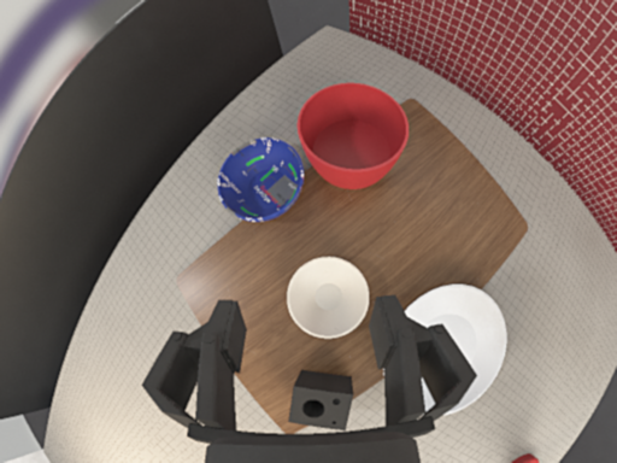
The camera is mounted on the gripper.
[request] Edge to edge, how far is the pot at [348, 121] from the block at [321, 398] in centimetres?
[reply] 22.8
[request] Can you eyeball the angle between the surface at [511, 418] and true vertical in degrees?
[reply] 90
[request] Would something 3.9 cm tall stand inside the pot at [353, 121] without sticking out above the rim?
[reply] Yes
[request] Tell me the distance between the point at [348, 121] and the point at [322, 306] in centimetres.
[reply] 25.6
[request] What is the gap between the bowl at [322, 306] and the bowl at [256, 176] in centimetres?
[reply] 6.3
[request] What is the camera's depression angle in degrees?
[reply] 76
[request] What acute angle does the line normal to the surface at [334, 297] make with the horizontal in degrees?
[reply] 90
